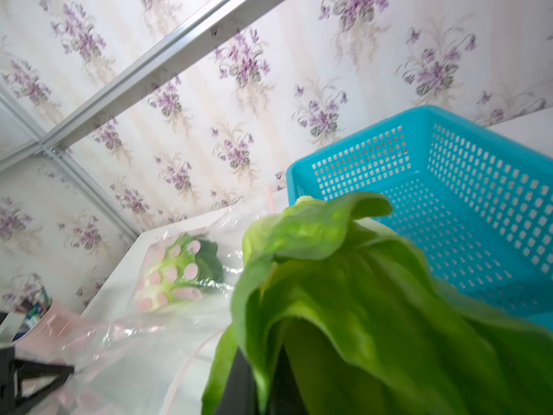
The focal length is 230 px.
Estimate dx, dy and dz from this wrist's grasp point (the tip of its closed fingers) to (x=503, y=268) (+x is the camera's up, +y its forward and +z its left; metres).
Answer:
(-0.014, 0.188, -0.262)

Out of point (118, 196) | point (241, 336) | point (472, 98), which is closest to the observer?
point (241, 336)

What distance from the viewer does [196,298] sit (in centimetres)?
41.0

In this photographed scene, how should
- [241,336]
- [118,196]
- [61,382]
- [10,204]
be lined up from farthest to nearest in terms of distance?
[118,196], [10,204], [61,382], [241,336]

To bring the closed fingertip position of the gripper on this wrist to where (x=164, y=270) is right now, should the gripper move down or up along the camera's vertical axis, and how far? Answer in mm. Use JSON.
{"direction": "down", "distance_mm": 61}

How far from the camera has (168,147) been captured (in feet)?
2.103

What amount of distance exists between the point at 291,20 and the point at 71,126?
0.616 metres

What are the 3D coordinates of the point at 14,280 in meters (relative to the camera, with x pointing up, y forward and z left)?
(-0.175, 0.553, 0.680)

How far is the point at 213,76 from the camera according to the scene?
0.528m

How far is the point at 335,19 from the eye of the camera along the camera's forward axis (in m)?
0.452

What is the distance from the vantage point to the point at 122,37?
494mm

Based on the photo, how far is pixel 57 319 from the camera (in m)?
0.458

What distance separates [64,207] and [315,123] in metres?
0.789

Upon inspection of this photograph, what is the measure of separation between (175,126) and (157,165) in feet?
0.467

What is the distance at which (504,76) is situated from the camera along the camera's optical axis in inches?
18.60

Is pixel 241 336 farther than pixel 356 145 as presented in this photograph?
No

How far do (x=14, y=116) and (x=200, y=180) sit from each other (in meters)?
0.541

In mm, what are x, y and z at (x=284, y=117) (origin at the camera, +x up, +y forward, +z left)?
(204, 569, -18)

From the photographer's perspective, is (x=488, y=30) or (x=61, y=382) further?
(x=488, y=30)

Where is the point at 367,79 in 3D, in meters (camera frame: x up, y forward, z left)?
(0.253, 0.505, -0.190)

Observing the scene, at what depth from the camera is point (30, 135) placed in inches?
24.56

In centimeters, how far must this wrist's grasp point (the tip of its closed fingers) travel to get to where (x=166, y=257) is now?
40.2

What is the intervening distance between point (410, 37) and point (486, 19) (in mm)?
116

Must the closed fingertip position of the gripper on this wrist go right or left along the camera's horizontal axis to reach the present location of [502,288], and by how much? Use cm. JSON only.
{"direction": "right", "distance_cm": 24.9}

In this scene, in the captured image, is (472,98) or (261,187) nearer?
(472,98)

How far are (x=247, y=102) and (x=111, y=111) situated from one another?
380mm

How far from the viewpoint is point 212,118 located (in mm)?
584
